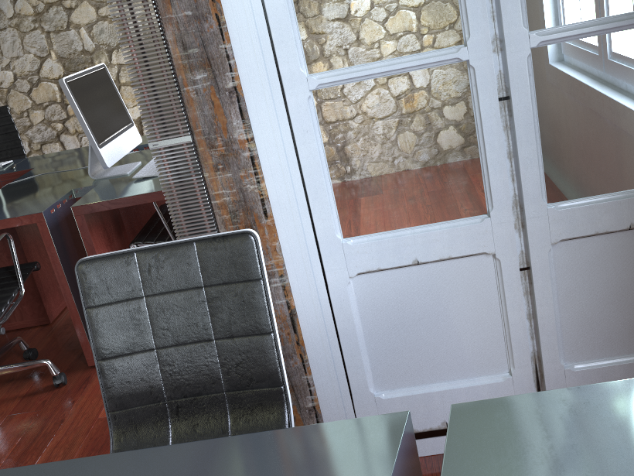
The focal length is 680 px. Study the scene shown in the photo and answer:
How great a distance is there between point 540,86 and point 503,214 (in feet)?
1.12

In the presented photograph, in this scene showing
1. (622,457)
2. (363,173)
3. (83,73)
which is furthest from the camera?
(83,73)

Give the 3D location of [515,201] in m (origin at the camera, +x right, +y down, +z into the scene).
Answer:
(0.53, -0.10, 1.80)

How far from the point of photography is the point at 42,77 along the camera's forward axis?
475 cm

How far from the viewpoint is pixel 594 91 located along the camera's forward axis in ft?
5.46

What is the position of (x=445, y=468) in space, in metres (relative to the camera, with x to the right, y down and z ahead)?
(0.20, 0.36, 1.08)

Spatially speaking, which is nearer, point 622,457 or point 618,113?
point 622,457

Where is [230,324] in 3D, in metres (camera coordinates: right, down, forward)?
(-0.19, 0.19, 1.56)

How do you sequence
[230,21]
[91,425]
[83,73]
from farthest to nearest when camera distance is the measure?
[83,73] > [91,425] > [230,21]

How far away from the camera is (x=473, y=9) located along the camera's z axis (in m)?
1.60

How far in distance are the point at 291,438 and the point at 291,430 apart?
0.07ft

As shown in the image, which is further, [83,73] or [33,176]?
[33,176]

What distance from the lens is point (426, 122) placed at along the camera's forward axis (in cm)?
172

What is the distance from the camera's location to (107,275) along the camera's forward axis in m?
1.57

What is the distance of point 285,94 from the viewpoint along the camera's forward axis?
1706mm

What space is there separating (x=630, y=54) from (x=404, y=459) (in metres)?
1.12

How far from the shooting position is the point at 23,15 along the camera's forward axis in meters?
4.59

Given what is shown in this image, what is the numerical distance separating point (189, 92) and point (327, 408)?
39.1 inches

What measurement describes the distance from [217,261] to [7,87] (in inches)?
155

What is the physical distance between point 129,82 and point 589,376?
12.3 feet

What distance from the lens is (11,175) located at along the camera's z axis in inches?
149

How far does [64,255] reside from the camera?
9.64 feet

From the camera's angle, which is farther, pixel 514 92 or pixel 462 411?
pixel 514 92
